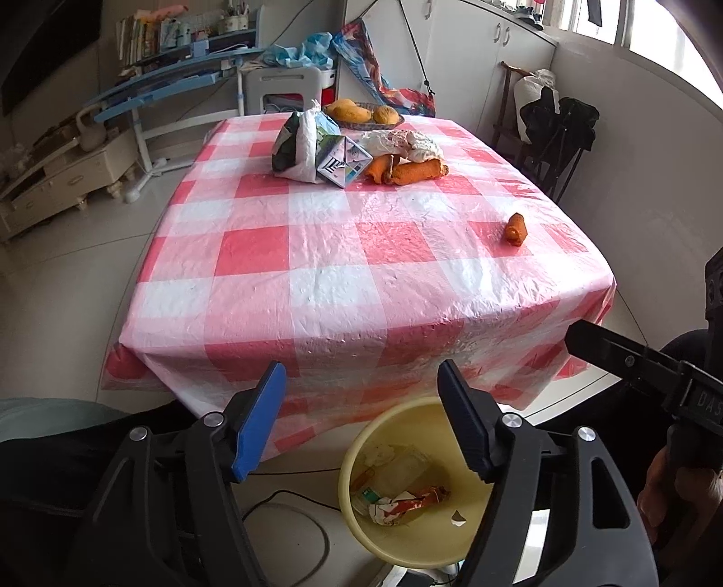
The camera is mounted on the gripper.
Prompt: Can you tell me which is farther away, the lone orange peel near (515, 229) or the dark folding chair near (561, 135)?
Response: The more distant is the dark folding chair.

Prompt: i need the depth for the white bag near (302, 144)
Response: Looks like 0.231m.

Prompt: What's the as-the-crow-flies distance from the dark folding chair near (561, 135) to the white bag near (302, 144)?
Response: Approximately 1.168m.

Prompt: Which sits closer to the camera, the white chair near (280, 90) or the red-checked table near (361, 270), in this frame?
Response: The nearer one is the red-checked table.

